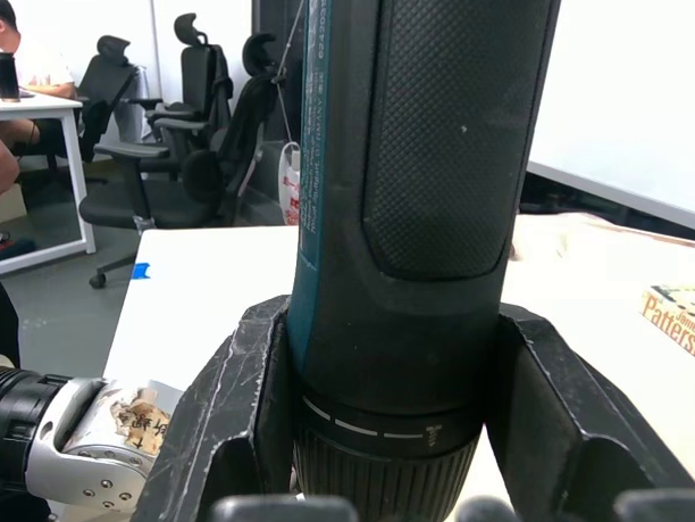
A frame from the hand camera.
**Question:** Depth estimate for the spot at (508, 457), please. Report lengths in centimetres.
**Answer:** 7.3 centimetres

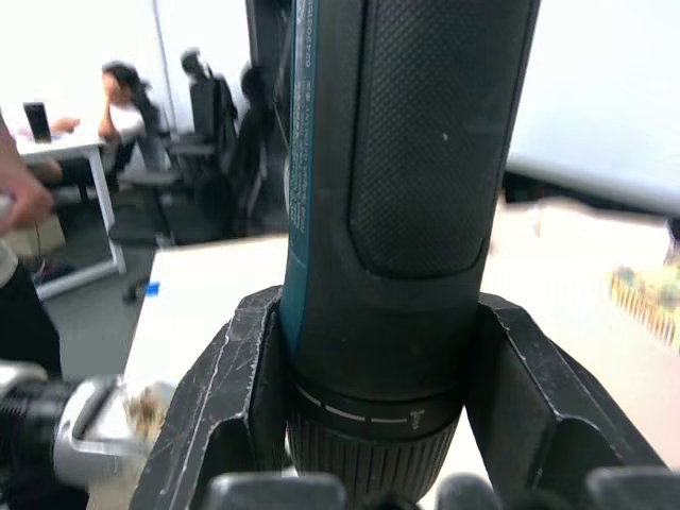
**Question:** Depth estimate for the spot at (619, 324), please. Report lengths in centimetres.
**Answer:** 44.6 centimetres

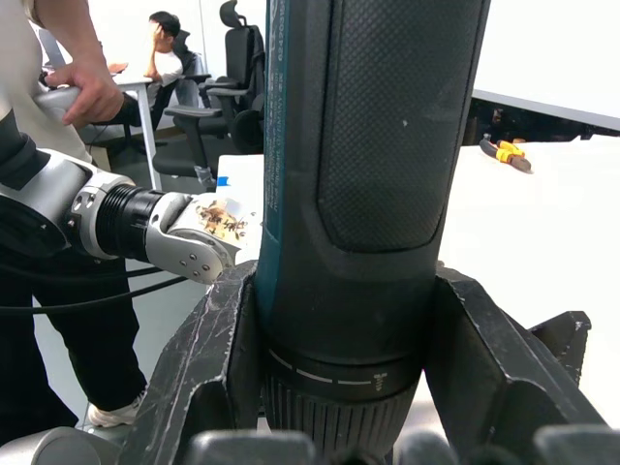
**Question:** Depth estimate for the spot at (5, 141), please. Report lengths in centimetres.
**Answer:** 23.1 centimetres

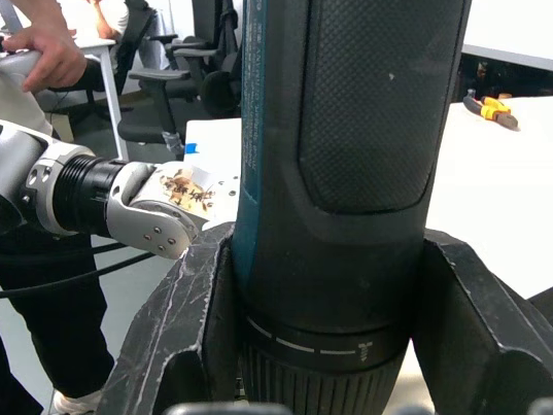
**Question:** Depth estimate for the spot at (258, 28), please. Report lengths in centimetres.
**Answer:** 6.0 centimetres

